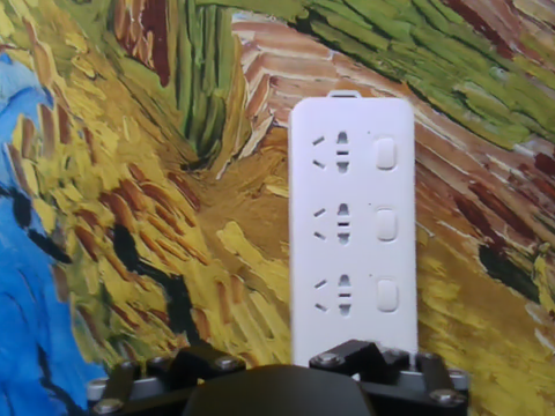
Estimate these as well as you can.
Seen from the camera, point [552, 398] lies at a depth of 35 centimetres.
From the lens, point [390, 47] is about 33 centimetres away.
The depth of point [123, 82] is 32 centimetres.
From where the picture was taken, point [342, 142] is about 30 centimetres away.
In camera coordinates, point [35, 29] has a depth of 31 centimetres.
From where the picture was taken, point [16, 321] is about 32 centimetres away.
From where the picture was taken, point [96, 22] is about 32 centimetres away.
